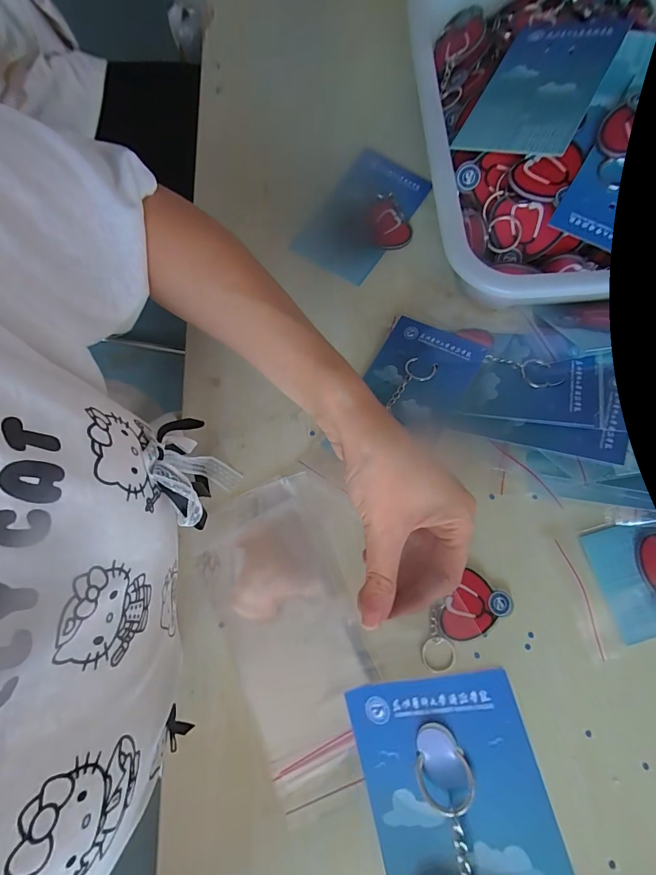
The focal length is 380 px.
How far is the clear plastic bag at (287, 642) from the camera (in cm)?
28.6
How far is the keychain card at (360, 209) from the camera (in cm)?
35.6
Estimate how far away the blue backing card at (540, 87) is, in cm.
27.8
